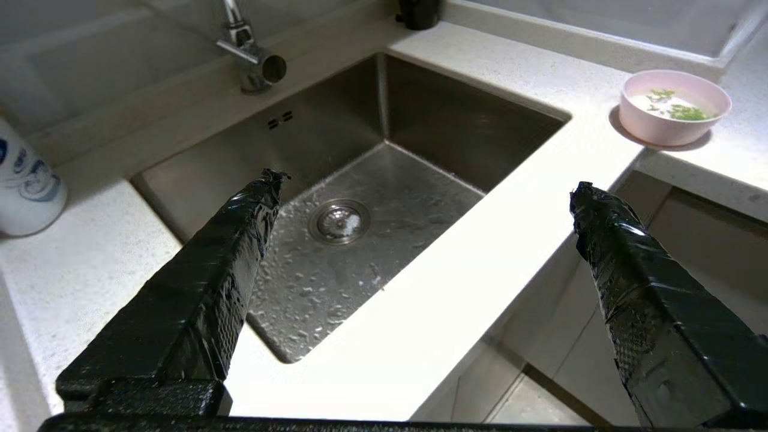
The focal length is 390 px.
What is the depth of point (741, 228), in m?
0.47
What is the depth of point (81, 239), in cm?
44.5
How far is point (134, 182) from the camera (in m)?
0.53
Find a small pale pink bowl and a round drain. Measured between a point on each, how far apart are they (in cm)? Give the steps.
Small pale pink bowl: pixel (660, 131), depth ≈ 47.2 cm
Round drain: pixel (339, 219), depth ≈ 73.8 cm
Gap in the image plane ≈ 43.1 cm
Depth gap = 73.8 - 47.2 = 26.6 cm
Total distance = sqrt(gap in the image plane^2 + depth gap^2) = sqrt(43.1^2 + 26.6^2) = 50.6 cm
